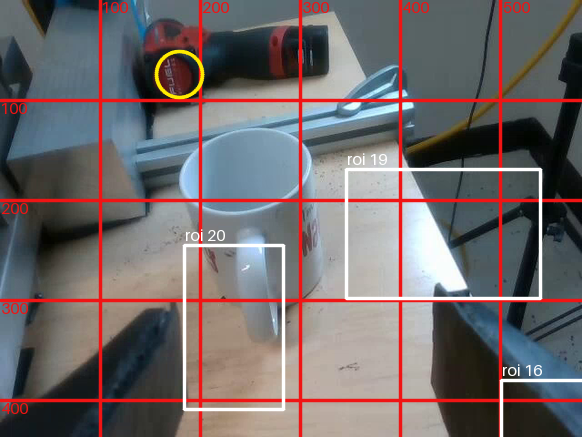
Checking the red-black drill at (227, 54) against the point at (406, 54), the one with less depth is the red-black drill at (227, 54).
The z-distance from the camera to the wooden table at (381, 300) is 0.372 m.
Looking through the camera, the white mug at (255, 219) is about 0.311 m away.
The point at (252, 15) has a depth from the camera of 1.151 m.
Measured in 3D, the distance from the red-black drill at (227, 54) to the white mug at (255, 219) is 0.309 m.
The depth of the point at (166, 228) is 0.446 m.
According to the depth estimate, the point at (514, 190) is 1.469 m from the camera.
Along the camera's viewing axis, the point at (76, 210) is 0.439 m out.
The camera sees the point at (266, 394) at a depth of 0.334 m.
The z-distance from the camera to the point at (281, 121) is 0.481 m.
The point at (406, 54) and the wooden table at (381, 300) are 1.029 m apart.
